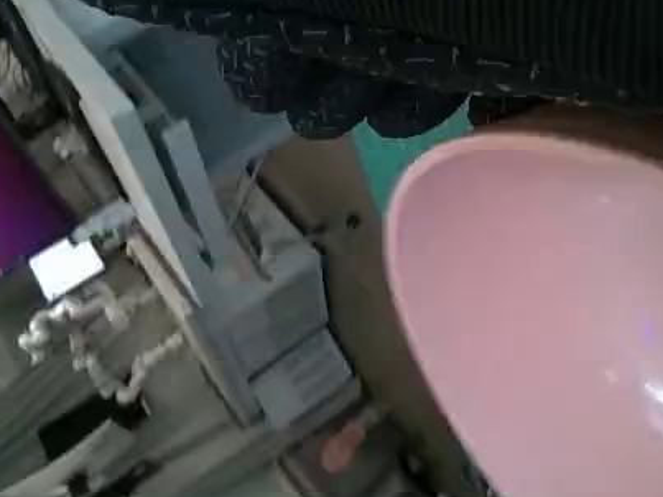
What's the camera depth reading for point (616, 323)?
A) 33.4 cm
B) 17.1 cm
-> B) 17.1 cm
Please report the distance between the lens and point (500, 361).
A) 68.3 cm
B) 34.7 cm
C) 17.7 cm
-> C) 17.7 cm
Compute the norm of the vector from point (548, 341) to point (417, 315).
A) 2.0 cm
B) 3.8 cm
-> B) 3.8 cm
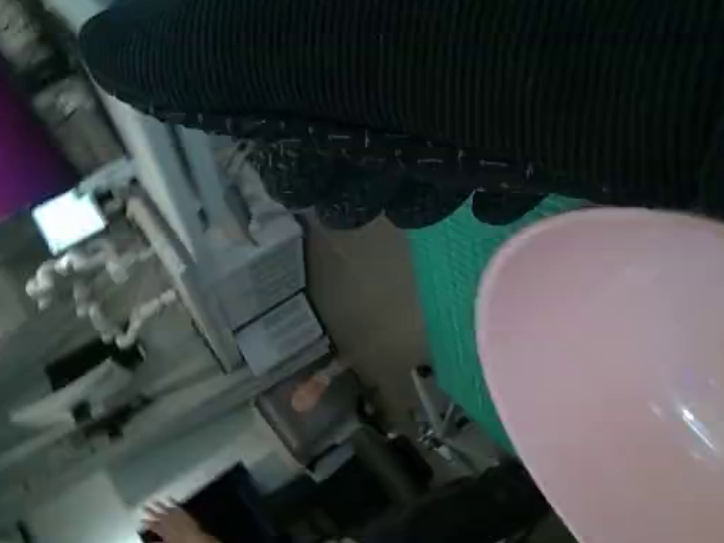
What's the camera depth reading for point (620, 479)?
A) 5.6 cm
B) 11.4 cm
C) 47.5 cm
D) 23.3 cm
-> D) 23.3 cm
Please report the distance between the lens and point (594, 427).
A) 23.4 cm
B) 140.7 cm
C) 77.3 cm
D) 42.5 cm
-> A) 23.4 cm
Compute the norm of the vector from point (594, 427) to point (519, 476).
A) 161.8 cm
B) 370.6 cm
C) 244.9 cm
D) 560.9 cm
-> A) 161.8 cm
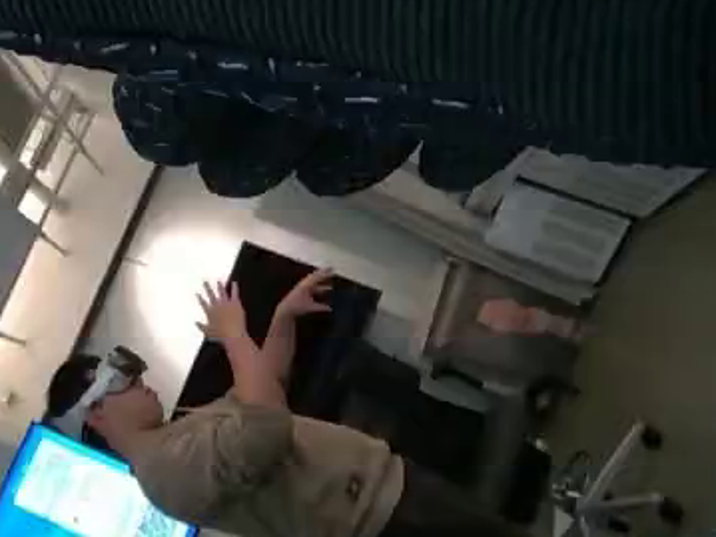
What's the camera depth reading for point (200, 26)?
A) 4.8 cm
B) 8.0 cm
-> B) 8.0 cm
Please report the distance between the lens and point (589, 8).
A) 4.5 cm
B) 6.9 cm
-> B) 6.9 cm
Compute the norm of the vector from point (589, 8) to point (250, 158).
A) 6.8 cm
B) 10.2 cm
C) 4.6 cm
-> A) 6.8 cm
